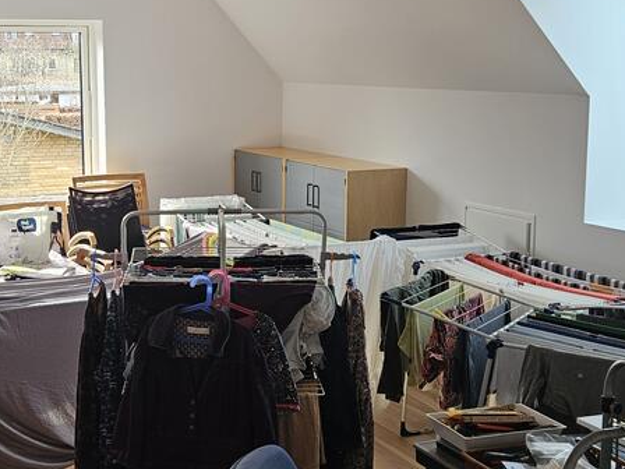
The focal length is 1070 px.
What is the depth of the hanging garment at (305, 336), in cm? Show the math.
Edge pixels: (322, 282), (294, 378)
Actual span: about 29.7 cm
Apparent span = sqrt((322 - 294)^2 + (378 - 282)^2) = 100 px
Distance = focal length * actual span / apparent span = 1070 * 29.7 / 100 = 317.8 cm
